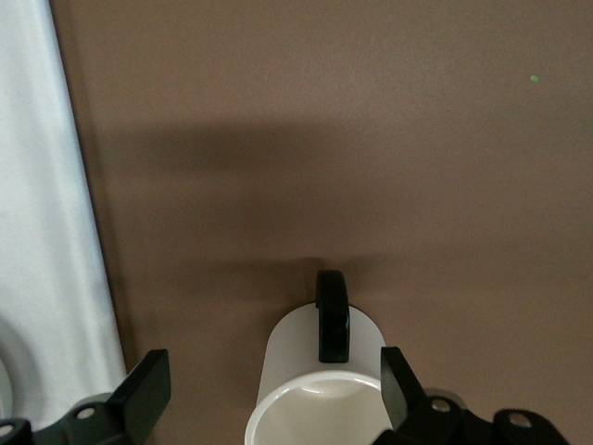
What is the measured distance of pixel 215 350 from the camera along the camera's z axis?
0.896 feet

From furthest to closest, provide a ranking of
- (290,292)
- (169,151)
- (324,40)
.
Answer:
(290,292) > (169,151) > (324,40)

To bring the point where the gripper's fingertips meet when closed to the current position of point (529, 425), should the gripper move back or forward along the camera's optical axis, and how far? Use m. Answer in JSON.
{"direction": "back", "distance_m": 0.072}

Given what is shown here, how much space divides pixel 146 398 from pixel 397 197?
0.18 metres

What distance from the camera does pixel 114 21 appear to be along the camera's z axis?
0.21 metres

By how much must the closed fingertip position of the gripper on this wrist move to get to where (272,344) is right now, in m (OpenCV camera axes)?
(-0.007, 0.021, 0.077)

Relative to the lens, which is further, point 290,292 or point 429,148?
point 290,292

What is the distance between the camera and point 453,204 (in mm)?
235

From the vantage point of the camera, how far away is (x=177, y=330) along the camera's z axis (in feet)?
0.88

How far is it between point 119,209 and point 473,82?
24.1 centimetres

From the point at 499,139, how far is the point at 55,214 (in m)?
0.30

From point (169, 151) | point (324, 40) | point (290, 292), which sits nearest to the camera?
point (324, 40)

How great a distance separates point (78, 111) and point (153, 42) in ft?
0.22

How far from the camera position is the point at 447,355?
10.53 inches

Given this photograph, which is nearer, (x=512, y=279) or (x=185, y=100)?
(x=185, y=100)

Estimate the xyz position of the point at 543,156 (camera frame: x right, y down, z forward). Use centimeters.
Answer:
(15.5, -4.3, 22.5)

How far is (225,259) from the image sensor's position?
0.25m

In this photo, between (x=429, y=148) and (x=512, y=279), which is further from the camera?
(x=512, y=279)

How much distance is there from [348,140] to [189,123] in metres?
0.10

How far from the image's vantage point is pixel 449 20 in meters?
0.20

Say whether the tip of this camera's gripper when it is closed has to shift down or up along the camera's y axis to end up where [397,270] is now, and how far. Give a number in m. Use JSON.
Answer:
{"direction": "up", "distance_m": 0.028}

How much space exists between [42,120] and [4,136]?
29mm

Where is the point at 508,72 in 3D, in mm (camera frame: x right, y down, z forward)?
(125, -90, 212)

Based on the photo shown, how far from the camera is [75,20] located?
0.695 ft

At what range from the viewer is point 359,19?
0.679 feet

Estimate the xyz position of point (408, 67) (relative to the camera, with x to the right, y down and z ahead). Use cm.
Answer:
(6.5, -9.4, 21.3)

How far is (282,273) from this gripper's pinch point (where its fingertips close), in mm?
93
